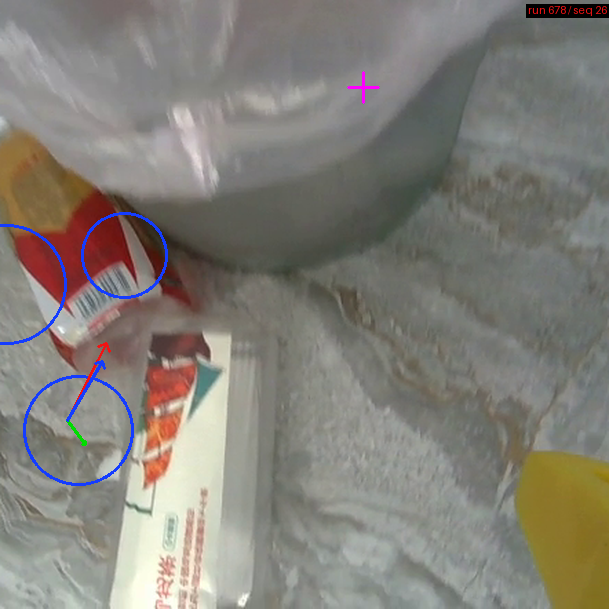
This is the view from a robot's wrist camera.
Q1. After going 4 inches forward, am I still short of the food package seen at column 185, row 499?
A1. Nope

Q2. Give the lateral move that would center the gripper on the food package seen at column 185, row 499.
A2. 1.0 inches left

